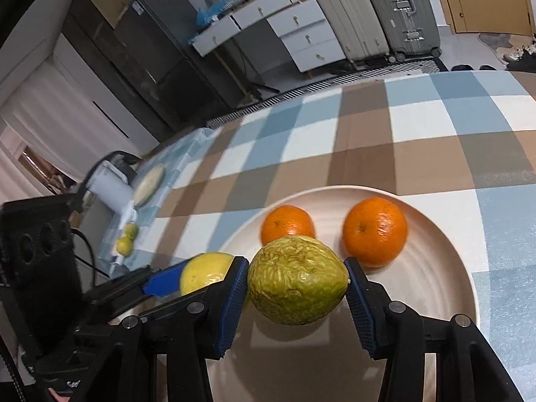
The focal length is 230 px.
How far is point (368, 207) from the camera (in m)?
0.13
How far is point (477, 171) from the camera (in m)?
0.14
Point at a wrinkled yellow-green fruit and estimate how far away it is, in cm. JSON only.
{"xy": [298, 280], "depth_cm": 9.6}
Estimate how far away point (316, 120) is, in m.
0.29
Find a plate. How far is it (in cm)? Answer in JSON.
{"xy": [283, 380], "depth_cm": 12.3}
